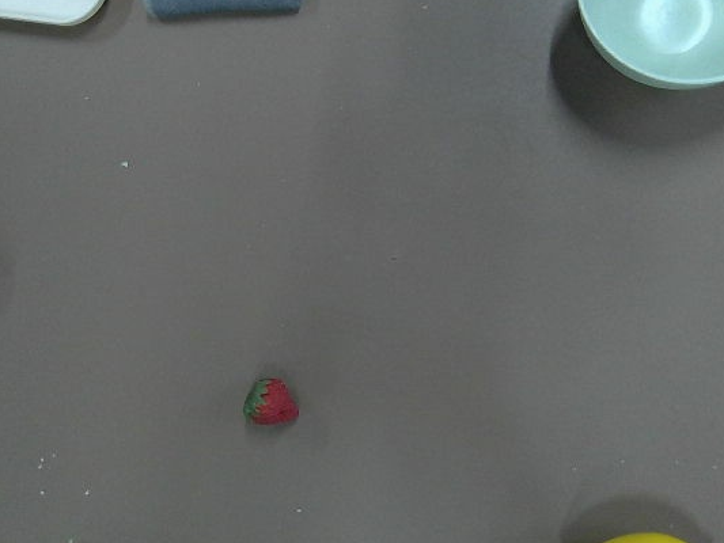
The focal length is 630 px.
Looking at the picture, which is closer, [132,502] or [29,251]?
[132,502]

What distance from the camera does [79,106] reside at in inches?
19.78

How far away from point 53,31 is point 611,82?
17.03 inches

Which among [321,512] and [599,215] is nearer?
[599,215]

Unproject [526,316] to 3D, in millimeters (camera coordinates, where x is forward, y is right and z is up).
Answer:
(420, 111, -31)

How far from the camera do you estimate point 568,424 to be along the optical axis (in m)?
0.409

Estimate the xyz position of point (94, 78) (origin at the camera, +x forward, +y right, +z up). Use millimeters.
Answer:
(501, -211, 153)

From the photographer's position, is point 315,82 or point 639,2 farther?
point 315,82

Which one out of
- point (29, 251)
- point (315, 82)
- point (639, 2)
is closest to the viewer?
point (639, 2)

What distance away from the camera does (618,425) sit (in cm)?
40.3

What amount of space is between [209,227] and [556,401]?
27.6cm

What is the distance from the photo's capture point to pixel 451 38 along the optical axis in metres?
0.442

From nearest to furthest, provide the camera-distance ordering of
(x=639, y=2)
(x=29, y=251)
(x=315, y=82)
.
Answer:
(x=639, y=2), (x=315, y=82), (x=29, y=251)

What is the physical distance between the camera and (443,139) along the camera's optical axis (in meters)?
0.439

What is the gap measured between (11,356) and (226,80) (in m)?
0.272

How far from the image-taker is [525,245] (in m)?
0.422

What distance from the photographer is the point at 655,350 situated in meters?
0.401

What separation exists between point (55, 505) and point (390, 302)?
299 mm

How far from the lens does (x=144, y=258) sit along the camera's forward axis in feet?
1.583

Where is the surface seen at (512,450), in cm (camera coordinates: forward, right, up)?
(41.6, 10.0, -11.9)

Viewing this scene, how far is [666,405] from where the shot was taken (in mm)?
397

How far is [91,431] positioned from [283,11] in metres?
0.347

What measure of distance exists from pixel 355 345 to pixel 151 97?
0.816 feet
